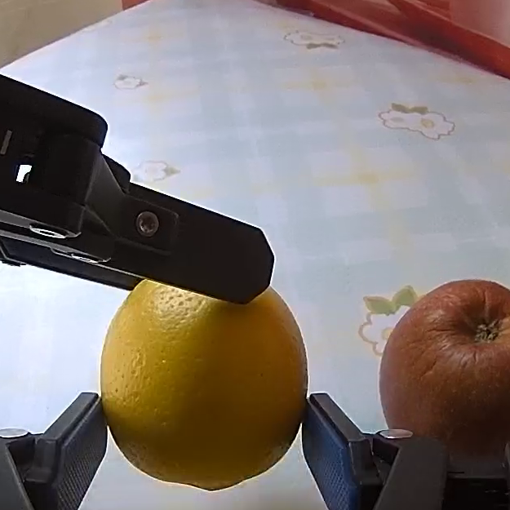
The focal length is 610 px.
Distance of the yellow fruit near 202,382 from the lens? Report lengths in centimeters. Answer in a sentence. Answer: It's roughly 12.2 centimeters from the lens.
Is the breadth of the yellow fruit near 202,382 smaller than 2.5 centimeters? True or false? Answer: false
